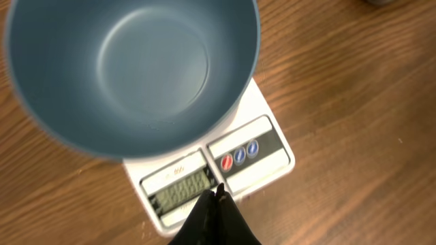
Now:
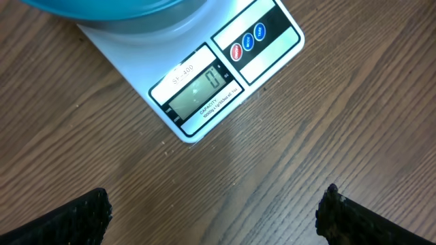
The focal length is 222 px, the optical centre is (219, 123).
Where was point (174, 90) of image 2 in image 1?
[162, 184]
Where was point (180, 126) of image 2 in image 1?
[160, 217]
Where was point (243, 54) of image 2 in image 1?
[232, 165]
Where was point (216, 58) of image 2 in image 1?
[206, 163]
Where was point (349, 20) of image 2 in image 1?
[344, 149]
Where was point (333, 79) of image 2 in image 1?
[318, 203]
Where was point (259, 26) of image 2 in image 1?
[253, 143]
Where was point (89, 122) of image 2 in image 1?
[85, 189]
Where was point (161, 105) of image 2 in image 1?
[147, 194]
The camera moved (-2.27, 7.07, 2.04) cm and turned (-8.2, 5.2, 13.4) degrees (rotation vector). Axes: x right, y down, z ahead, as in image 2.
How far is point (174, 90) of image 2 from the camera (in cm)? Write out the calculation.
Same point in image 1: (162, 184)
Lens distortion: small
With the camera's turn undone = (162, 184) rotated by (8.2, -5.2, -13.4) degrees = (154, 166)
Disparity in y = 166 - 90 = 76 px
Pixels from centre = 166 - 123 = 43 px
Depth = (focal length × move down - pixels from centre × move ahead) / disparity = (222 × 7.07 - 43 × 2.04) / 76 = (1569.54 - 87.72) / 76 = 1481.82 / 76 = 19.5 cm
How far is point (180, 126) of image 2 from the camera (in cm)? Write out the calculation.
Same point in image 1: (160, 217)
Lens distortion: small
With the camera's turn undone = (160, 217) rotated by (8.2, -5.2, -13.4) degrees = (161, 196)
Disparity in y = 196 - 126 = 70 px
Pixels from centre = 196 - 123 = 73 px
Depth = (focal length × move down - pixels from centre × move ahead) / disparity = (222 × 7.07 - 73 × 2.04) / 70 = (1569.54 - 148.92) / 70 = 1420.62 / 70 = 20.3 cm
